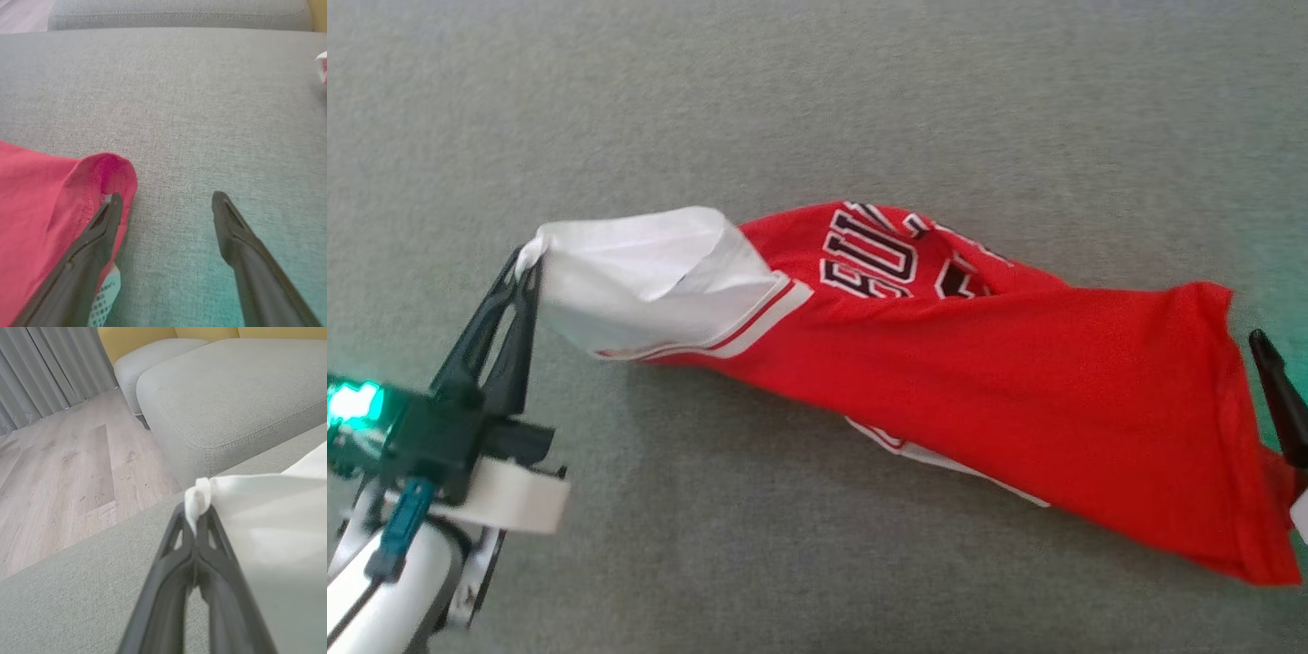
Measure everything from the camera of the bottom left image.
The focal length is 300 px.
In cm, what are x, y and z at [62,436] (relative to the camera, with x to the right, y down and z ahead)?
(-78.7, -42.3, 238.5)

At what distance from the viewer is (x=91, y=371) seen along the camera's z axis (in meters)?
3.277

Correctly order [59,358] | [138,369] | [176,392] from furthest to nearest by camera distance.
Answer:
[59,358] → [138,369] → [176,392]

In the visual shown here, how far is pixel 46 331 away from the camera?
3.031 m

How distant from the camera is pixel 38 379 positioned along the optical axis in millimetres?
3219

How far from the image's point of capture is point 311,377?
576 mm

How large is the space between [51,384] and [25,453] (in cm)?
123.5

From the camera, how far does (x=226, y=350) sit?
108.3 cm

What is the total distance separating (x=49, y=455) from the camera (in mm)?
2085

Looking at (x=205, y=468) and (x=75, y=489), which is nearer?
(x=205, y=468)

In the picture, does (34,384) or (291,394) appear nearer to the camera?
(291,394)

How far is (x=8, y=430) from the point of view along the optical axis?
338.9cm

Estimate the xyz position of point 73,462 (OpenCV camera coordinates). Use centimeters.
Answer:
(-53.0, -16.9, 180.0)

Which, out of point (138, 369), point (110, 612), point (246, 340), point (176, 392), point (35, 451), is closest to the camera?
point (110, 612)

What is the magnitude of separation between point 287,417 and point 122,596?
1.445 ft

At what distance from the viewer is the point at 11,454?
2521mm

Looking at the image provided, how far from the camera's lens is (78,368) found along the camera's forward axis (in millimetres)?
3240

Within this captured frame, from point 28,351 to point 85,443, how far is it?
175.5 centimetres

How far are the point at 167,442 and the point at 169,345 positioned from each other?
4.678ft

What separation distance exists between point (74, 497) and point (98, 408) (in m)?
1.609

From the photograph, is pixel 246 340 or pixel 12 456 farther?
pixel 12 456

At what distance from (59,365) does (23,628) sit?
339.2cm

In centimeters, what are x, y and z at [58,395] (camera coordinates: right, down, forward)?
(-114.1, -104.1, 332.6)
